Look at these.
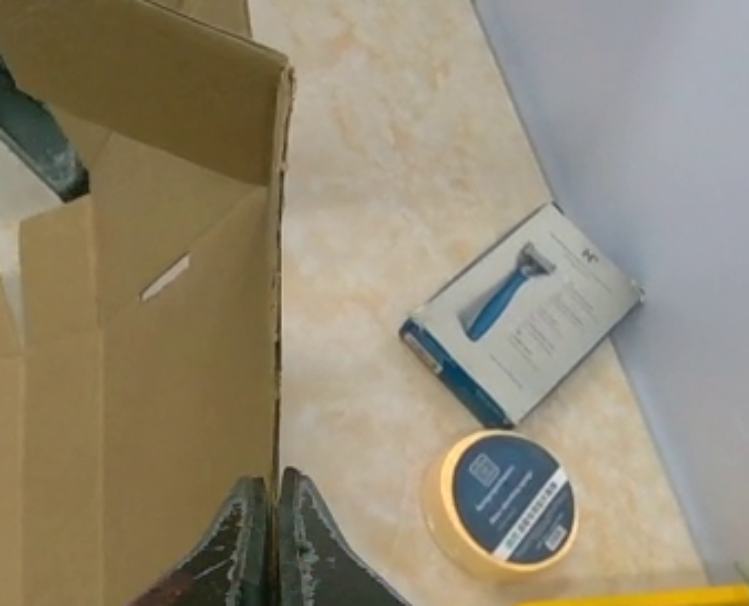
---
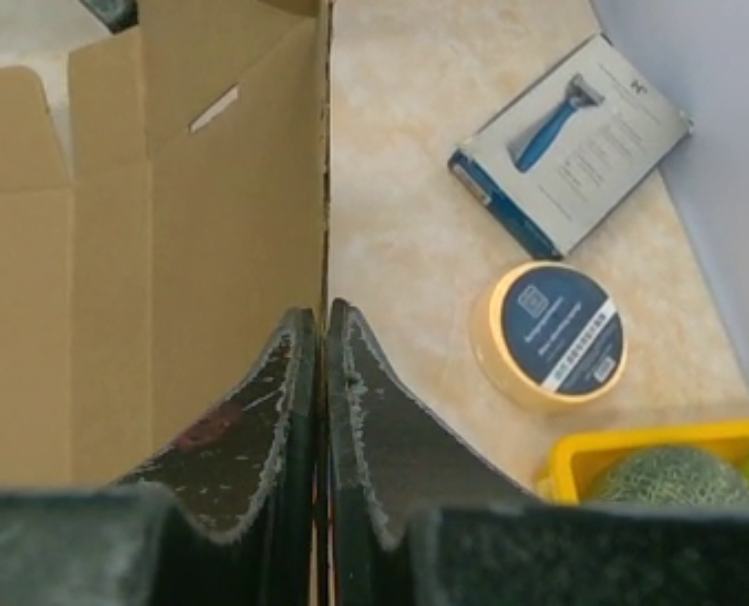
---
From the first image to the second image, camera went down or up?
down

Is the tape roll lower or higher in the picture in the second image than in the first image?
higher

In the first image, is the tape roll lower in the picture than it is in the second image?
yes

